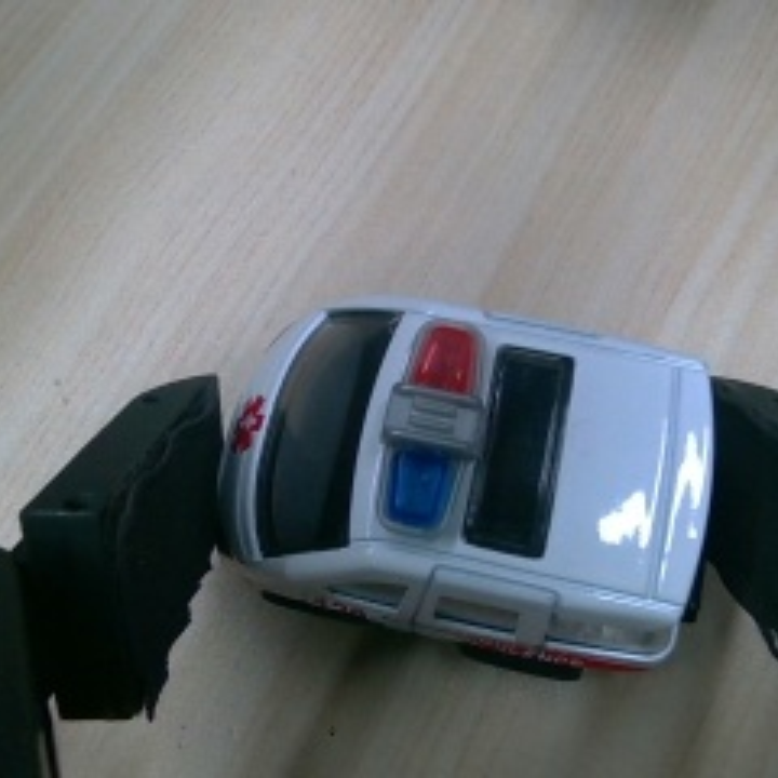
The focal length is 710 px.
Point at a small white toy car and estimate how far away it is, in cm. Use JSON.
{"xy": [465, 468], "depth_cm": 7.0}
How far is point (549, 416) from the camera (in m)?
0.073
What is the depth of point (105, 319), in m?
0.122
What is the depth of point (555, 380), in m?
0.075
